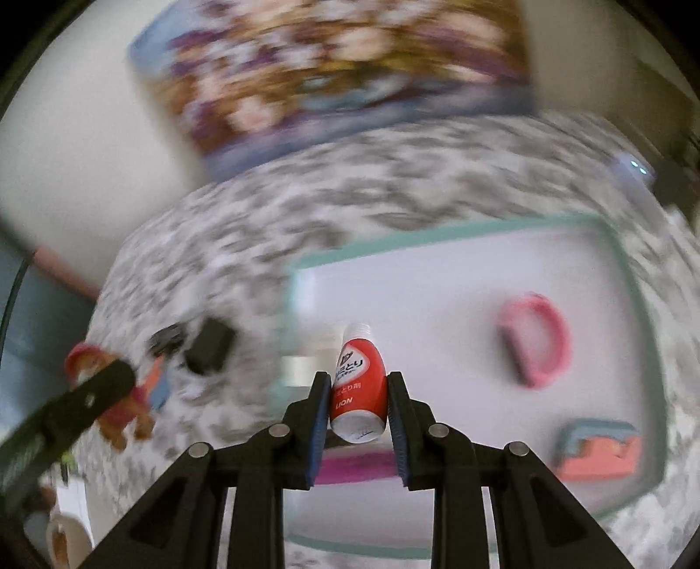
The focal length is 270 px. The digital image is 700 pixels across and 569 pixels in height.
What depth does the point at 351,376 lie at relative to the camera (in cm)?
10.8

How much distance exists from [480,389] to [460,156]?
260 millimetres

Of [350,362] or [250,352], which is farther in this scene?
[250,352]

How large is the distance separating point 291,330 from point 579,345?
0.240 m

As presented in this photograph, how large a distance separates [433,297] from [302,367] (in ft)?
0.369

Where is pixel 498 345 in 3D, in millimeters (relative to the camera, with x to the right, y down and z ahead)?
(104, 27, 172)

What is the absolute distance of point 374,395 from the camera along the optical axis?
100mm

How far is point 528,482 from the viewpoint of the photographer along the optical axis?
4.8 cm

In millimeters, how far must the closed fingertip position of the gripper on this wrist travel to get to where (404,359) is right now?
73

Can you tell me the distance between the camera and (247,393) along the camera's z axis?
229 mm

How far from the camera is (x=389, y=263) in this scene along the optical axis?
0.747 feet

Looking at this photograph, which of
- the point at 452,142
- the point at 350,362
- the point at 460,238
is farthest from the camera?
the point at 452,142

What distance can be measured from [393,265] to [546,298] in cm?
13.2

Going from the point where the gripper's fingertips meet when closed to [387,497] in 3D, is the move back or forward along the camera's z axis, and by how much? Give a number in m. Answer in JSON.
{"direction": "forward", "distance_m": 0.024}

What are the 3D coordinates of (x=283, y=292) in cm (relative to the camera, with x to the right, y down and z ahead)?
(-7.0, -1.5, 26.2)

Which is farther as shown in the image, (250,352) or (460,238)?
(250,352)

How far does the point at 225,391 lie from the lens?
23.8 cm

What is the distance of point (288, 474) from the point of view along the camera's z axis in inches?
2.43

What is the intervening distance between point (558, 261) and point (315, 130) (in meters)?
0.383

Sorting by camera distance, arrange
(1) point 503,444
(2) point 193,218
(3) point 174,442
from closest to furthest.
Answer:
1. (1) point 503,444
2. (3) point 174,442
3. (2) point 193,218

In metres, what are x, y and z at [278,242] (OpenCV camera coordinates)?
(-0.087, -0.076, 0.298)

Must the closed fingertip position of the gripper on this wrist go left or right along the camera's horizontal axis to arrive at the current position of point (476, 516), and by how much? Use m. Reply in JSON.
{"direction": "right", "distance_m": 0.026}

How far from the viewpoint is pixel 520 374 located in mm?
158

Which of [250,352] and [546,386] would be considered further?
[250,352]

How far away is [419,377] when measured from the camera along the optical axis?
18.4cm

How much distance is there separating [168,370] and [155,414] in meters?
0.065

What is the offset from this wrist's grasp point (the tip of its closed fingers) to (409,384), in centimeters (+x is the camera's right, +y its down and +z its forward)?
(3.8, 1.8, 5.5)
